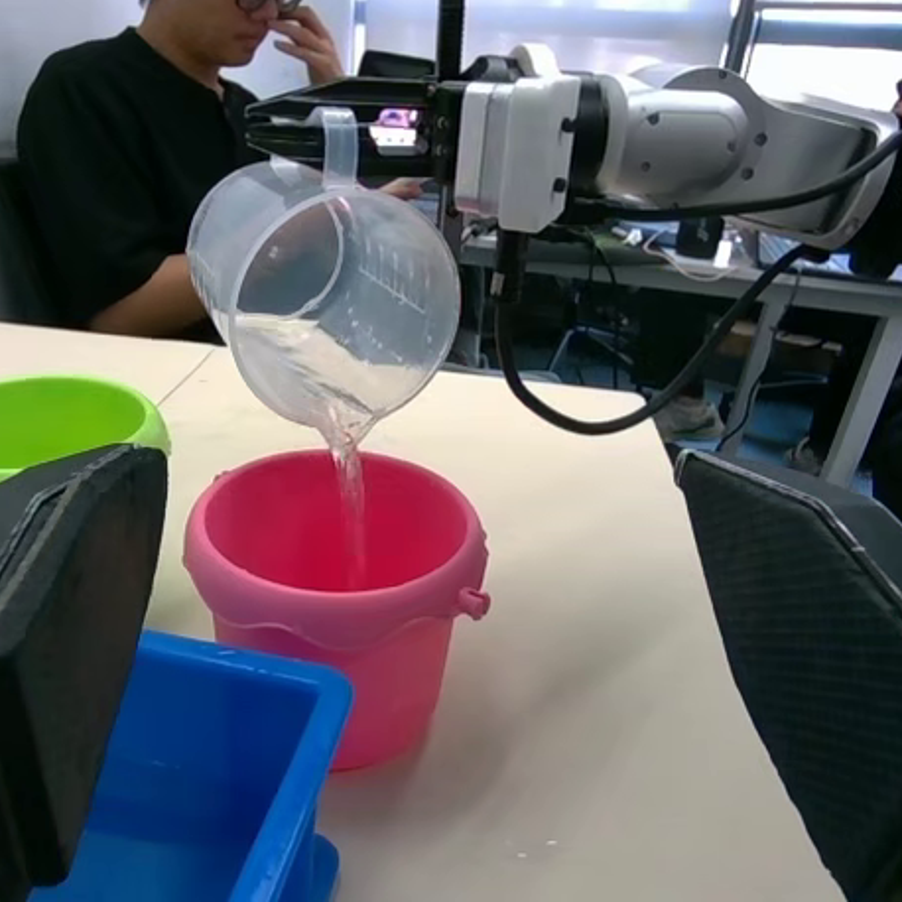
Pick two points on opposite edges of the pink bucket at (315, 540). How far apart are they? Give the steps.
Real size: about 12.2 cm
Edges: (247, 465), (440, 678)
Size in pixels = sqrt((440 - 247)^2 + (678 - 465)^2) = 287 px
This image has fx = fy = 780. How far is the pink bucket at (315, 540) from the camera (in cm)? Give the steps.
Depth = focal length * real size / size in pixels = 780 * 12.2 / 287 = 33.2 cm
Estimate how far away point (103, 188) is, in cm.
93.3
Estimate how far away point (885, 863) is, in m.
0.064
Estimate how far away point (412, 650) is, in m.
0.280
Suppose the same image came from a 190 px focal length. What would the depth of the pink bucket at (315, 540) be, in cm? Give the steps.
Depth = focal length * real size / size in pixels = 190 * 12.2 / 287 = 8.1 cm
